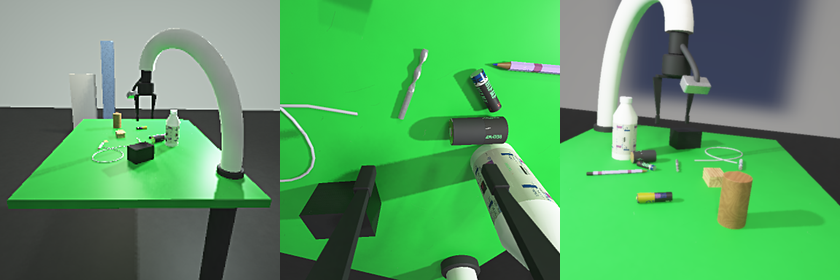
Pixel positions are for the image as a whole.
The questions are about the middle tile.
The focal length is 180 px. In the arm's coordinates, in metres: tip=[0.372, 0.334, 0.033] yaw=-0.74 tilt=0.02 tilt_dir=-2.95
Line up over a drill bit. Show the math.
Drill bit: pixel (412, 85)
Where the gripper would land: (423, 107)
Offset right in the picture ≈ -0.013 m
Offset up in the picture ≈ 0.027 m
Picture right, in the arm's axes = (cos(yaw), sin(yaw)) = (cos(-0.74), sin(-0.74)) = (0.738, -0.674)
Picture up, in the arm's axes = (-sin(yaw), cos(yaw)) = (0.674, 0.738)
Move = offset right × picture right + offset up × picture up = -0.013 × (0.738, -0.674) + 0.027 × (0.674, 0.738) = (0.009, 0.029) m
Goal = tip + move = (0.372, 0.334) + (0.009, 0.029) = (0.381, 0.363) m
Length of the move = √(0.009² + 0.029²) = 0.030 m
Already lined up (within 0.02 m)? 0.030 ≥ 0.02, so no
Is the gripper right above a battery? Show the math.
Battery: pixel (478, 131)
Where the gripper would land: (423, 107)
Offset right in the picture ≈ 0.060 m
Offset up in the picture ≈ -0.015 m
Picture right, in the arm's axes = (cos(yaw), sin(yaw)) = (cos(-0.74), sin(-0.74)) = (0.738, -0.674)
Picture up, in the arm's axes = (-sin(yaw), cos(yaw)) = (0.674, 0.738)
Move = offset right × picture right + offset up × picture up = 0.060 × (0.738, -0.674) + (-0.015) × (0.674, 0.738) = (0.034, -0.052) m
Goal = tip + move = (0.372, 0.334) + (0.034, -0.052) = (0.406, 0.282) m
Length of the move = √(0.034² + (-0.052)²) = 0.062 m
Lined up (within 0.02 m)? 0.062 ≥ 0.02, so no
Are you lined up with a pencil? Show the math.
Pencil: pixel (551, 69)
Where the gripper would land: (423, 107)
Offset right in the picture ≈ 0.132 m
Offset up in the picture ≈ 0.044 m
Picture right, in the arm's axes = (cos(yaw), sin(yaw)) = (cos(-0.74), sin(-0.74)) = (0.738, -0.674)
Picture up, in the arm's axes = (-sin(yaw), cos(yaw)) = (0.674, 0.738)
Move = offset right × picture right + offset up × picture up = 0.132 × (0.738, -0.674) + 0.044 × (0.674, 0.738) = (0.127, -0.056) m
Goal = tip + move = (0.372, 0.334) + (0.127, -0.056) = (0.499, 0.278) m
Length of the move = √(0.127² + (-0.056)²) = 0.139 m
Lined up (within 0.02 m)? 0.139 ≥ 0.02, so no
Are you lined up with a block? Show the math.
Block: pixel (333, 207)
Where the gripper would land: (423, 107)
Offset right in the picture ≈ -0.121 m
Offset up in the picture ≈ -0.124 m
Picture right, in the arm's axes = (cos(yaw), sin(yaw)) = (cos(-0.74), sin(-0.74)) = (0.738, -0.674)
Picture up, in the arm's axes = (-sin(yaw), cos(yaw)) = (0.674, 0.738)
Move = offset right × picture right + offset up × picture up = -0.121 × (0.738, -0.674) + (-0.124) × (0.674, 0.738) = (-0.173, -0.010) m
Goal = tip + move = (0.372, 0.334) + (-0.173, -0.010) = (0.199, 0.324) m
Length of the move = √((-0.173)² + (-0.010)²) = 0.173 m
Lined up (within 0.02 m)? 0.173 ≥ 0.02, so no
